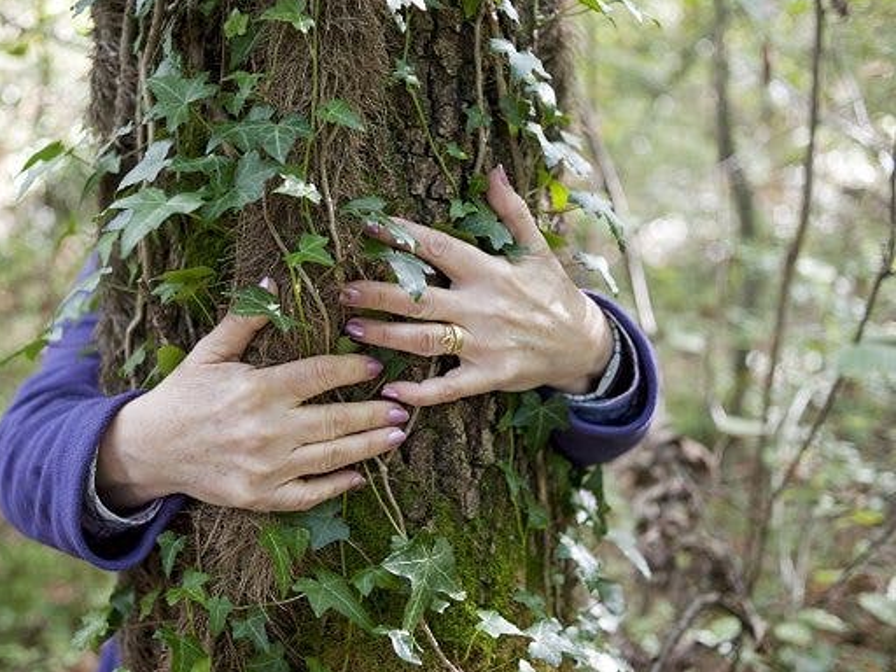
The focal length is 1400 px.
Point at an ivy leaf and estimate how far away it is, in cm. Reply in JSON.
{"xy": [424, 574], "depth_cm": 88.8}
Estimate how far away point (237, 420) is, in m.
0.870
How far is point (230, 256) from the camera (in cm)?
89.6
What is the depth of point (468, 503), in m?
0.933
